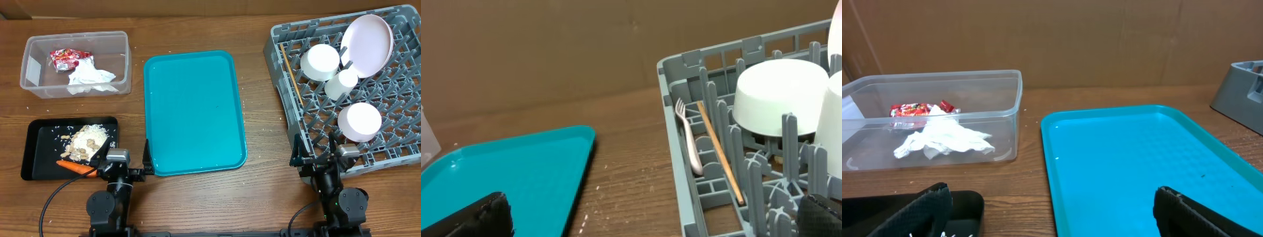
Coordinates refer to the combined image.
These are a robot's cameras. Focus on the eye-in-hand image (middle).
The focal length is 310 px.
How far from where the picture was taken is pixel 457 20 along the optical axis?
66.3 cm

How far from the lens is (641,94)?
0.627 metres

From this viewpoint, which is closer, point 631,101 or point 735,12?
point 735,12

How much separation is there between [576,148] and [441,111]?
489 millimetres

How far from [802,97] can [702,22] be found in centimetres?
30.5

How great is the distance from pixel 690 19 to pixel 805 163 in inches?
13.84

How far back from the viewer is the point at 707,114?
455 mm

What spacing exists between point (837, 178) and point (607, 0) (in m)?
0.479

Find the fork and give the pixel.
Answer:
(691, 145)

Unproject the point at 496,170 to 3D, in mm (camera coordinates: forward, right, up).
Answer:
(514, -216, -82)

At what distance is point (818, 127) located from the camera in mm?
281

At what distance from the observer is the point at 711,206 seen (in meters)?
0.324

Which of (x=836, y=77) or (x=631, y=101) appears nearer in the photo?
(x=836, y=77)

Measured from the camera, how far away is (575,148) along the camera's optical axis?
1.653 feet

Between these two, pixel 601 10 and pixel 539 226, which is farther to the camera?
pixel 601 10

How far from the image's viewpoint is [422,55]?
2.379 feet

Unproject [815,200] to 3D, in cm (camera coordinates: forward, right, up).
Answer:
(8.4, 5.2, -2.3)

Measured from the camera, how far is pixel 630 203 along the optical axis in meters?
0.367
